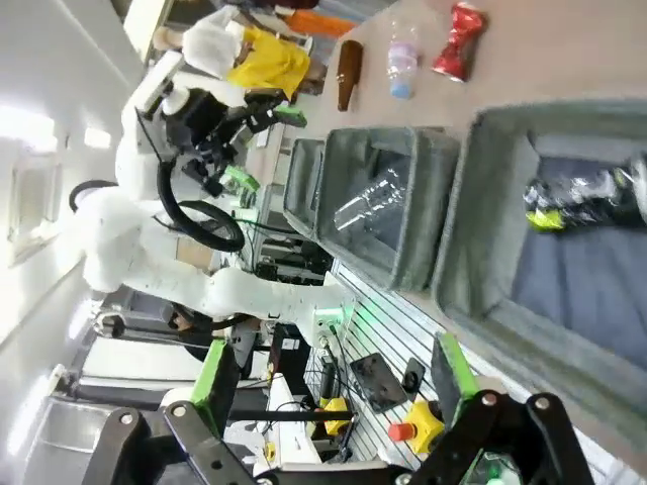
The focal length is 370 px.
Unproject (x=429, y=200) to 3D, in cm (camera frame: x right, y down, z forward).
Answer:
(12.9, -6.2, 43.7)

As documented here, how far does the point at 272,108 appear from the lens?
1.300 ft

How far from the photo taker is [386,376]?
689 millimetres

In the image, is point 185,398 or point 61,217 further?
point 61,217

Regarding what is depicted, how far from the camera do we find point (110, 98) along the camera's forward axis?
3.79 m

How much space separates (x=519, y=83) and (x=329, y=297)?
0.78 meters

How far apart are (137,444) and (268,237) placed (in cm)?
237.8

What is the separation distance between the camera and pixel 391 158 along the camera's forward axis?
644 mm

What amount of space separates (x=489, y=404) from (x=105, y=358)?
4.25 metres

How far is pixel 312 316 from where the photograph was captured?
1.02 metres

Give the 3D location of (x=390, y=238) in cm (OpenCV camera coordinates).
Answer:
(11.3, -2.0, 61.3)

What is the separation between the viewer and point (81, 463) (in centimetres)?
217.5

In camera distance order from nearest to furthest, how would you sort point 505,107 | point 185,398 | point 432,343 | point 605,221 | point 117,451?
point 117,451 → point 185,398 → point 605,221 → point 505,107 → point 432,343

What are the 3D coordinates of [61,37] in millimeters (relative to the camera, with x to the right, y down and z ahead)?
(-2115, -1711, 2018)

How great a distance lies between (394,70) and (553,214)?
0.44 metres

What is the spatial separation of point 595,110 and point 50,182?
3.65 m

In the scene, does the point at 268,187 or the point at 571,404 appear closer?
the point at 571,404

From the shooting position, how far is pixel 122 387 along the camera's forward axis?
312.1cm

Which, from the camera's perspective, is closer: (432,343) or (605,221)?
(605,221)

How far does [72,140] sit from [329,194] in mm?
3532

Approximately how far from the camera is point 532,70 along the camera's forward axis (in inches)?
14.02

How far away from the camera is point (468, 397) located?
100 mm

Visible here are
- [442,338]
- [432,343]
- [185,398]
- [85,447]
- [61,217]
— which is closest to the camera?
[185,398]
